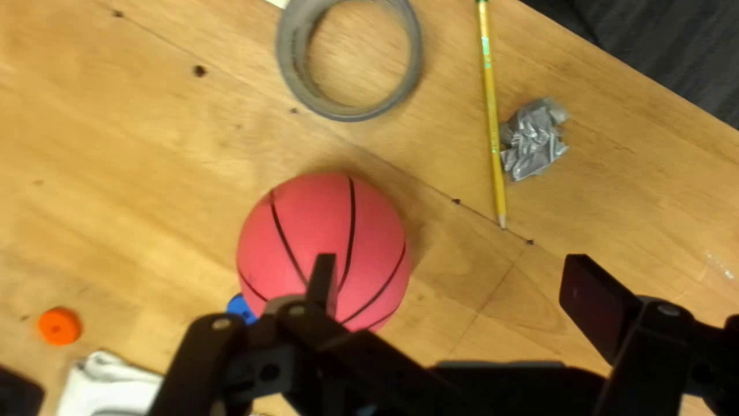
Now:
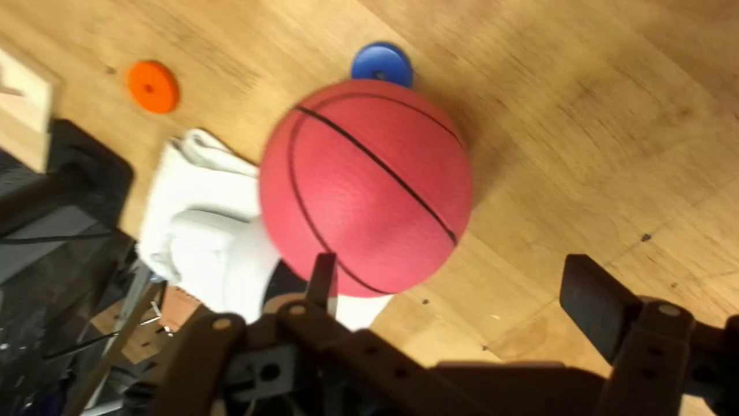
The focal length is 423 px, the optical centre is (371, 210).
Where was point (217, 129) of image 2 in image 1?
[114, 348]
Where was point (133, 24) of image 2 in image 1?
[43, 285]
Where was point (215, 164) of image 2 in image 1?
[113, 376]
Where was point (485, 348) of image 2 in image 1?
out of view
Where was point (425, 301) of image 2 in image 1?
out of view
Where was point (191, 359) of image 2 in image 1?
on the gripper
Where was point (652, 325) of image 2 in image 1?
on the gripper
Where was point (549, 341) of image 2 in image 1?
out of view
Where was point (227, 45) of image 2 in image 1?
[116, 291]
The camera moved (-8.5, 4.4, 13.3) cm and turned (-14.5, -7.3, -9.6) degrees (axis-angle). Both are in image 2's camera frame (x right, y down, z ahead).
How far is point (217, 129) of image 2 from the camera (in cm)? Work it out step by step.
Same point in image 1: (114, 348)
Lens distortion: small
With the camera's turn undone = (114, 348) rotated by (14.5, 7.3, 9.6) degrees = (181, 196)
Disparity in y = 196 - 129 = 67 px
Pixels from centre = 196 - 210 = -14 px
Depth = (focal length * move down - pixels from centre * move ahead) / disparity = (423 * 4.4 - (-14) * 13.3) / 67 = (1861.2 - (-186.2)) / 67 = 2047.4 / 67 = 30.6 cm
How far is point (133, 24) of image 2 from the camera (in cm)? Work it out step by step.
Same point in image 1: (43, 285)
Lens distortion: small
With the camera's turn undone = (43, 285) rotated by (14.5, 7.3, 9.6) degrees = (122, 129)
Disparity in y = 129 - 24 = 105 px
Pixels from centre = 129 - 210 = -81 px
Depth = (focal length * move down - pixels from centre * move ahead) / disparity = (423 * 4.4 - (-81) * 13.3) / 105 = (1861.2 - (-1077.3)) / 105 = 2938.5 / 105 = 28.0 cm
